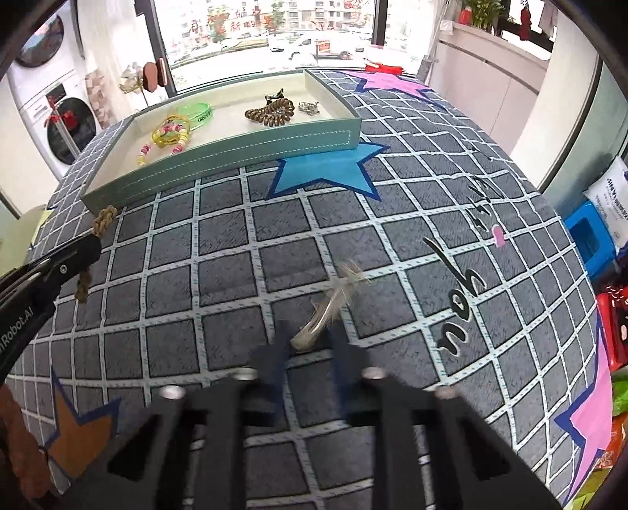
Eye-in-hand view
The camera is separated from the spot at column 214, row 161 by 19 cm.
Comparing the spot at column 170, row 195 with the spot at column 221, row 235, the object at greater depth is the spot at column 170, row 195.
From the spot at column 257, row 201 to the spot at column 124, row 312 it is 13 cm.
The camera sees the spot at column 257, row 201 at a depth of 18 cm.
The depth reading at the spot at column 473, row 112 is 113 cm.
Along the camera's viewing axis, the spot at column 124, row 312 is 13 cm out.
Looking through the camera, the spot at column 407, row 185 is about 19 cm away.
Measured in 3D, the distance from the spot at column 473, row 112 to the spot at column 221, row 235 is 191 cm.
